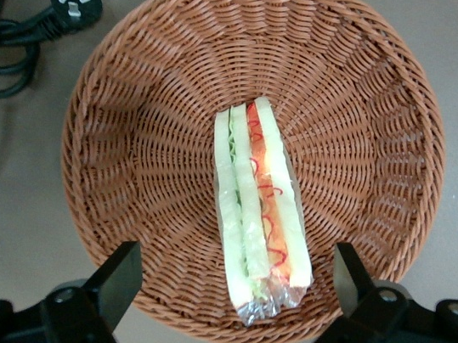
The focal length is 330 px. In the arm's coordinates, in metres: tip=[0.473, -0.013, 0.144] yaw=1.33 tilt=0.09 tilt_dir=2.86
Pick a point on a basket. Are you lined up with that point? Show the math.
Basket: pixel (223, 39)
Where the gripper would land: (244, 224)
Gap right in the picture ≈ -0.021 m
Gap up in the picture ≈ 0.132 m
Picture right, in the arm's axes = (cos(yaw), sin(yaw)) = (cos(1.33), sin(1.33)) = (0.238, 0.971)
Picture up, in the arm's axes = (-sin(yaw), cos(yaw)) = (-0.971, 0.238)
Move = gap right × picture right + gap up × picture up = -0.021 × (0.238, 0.971) + 0.132 × (-0.971, 0.238) = (-0.133, 0.011) m
Target = tip + move = (0.473, -0.013) + (-0.133, 0.011) = (0.340, -0.002) m
Length of the move = √((-0.133)² + 0.011²) = 0.133 m
Lined up (within 0.02 m)? 0.133 ≥ 0.02, so no
